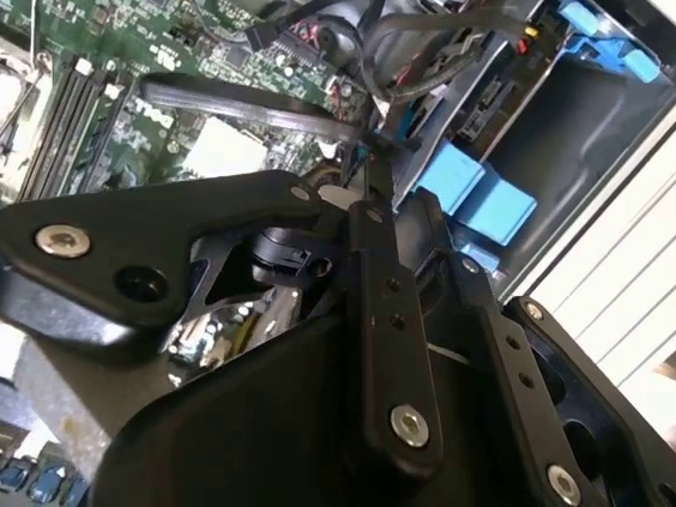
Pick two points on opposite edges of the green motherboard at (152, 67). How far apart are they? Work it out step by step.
Actual size ≈ 18.9 cm
Endpoints: (31, 67), (329, 67)
Size in pixels = 329 − 31 = 298 px
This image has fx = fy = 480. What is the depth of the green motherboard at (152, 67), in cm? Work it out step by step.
Distance from the camera = focal length × actual size / size in pixels = 480 × 18.9 / 298 = 30.4 cm
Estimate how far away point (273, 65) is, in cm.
31.0
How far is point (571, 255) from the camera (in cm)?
40.3
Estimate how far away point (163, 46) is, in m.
0.30
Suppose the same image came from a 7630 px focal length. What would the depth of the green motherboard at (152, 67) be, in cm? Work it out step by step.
Distance from the camera = focal length × actual size / size in pixels = 7630 × 18.9 / 298 = 483.9 cm
